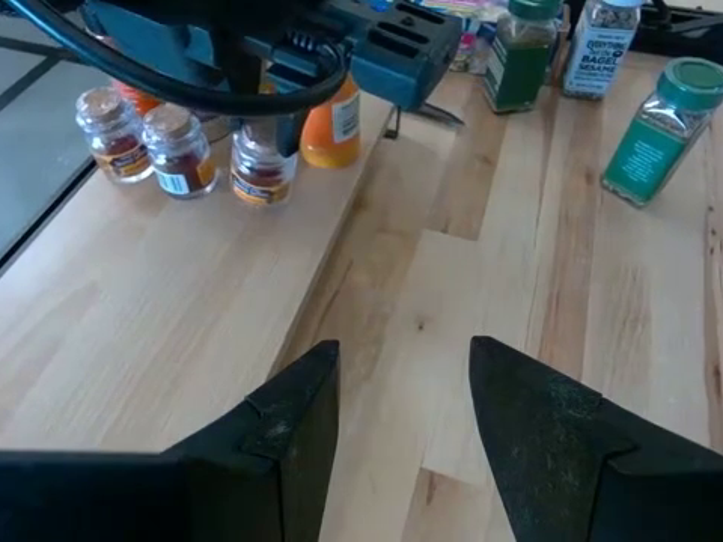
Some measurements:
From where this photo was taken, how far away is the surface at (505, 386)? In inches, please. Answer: roughly 3.3 in
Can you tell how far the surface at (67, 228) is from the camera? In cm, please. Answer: roughly 33.7 cm
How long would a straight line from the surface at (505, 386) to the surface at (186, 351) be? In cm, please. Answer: roughly 23.8 cm
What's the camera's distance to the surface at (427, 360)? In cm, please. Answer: roughly 33.0 cm
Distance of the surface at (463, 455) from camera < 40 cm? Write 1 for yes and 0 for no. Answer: 1
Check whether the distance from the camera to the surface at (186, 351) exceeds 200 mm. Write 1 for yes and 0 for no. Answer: 1
